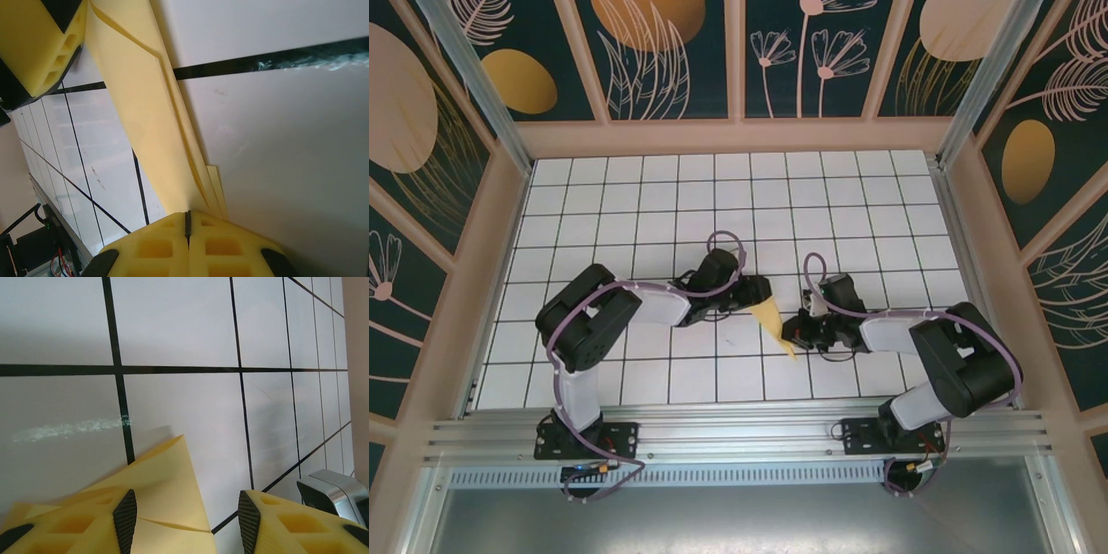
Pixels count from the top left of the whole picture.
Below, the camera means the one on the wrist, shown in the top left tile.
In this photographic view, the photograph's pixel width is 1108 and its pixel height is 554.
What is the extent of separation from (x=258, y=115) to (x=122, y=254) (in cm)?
5.2

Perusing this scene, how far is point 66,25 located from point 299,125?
0.107 m

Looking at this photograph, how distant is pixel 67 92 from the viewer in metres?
0.179

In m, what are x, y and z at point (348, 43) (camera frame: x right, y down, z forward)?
(0.031, -0.018, 0.042)

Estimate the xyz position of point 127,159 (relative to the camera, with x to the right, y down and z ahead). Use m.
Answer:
(-0.032, 0.010, 0.128)

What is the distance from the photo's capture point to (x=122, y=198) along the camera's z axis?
151 millimetres

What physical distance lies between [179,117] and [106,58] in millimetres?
52

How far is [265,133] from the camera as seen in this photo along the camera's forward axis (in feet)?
0.198

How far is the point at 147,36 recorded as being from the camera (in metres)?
0.080

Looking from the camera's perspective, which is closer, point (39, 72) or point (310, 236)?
point (310, 236)

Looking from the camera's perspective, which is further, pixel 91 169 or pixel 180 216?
pixel 91 169

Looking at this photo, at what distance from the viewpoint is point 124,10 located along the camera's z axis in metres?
0.085

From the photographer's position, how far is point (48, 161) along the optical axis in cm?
33.9

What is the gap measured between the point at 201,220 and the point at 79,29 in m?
0.107

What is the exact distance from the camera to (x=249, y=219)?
7.2cm

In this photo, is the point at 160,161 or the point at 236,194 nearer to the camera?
the point at 236,194

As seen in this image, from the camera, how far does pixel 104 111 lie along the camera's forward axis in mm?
134
